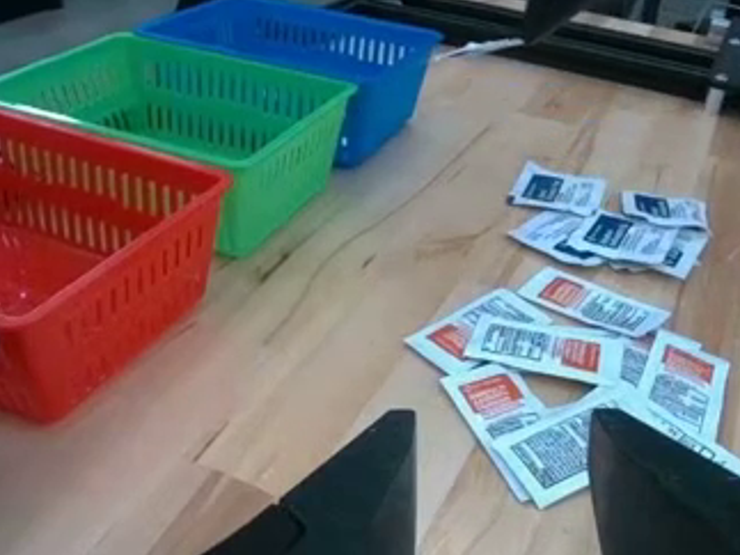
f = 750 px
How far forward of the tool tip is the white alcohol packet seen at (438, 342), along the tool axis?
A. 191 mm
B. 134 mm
A.

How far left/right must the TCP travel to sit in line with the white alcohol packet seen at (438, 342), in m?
left by 0.012 m

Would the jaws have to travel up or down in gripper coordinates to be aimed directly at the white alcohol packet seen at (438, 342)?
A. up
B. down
B.

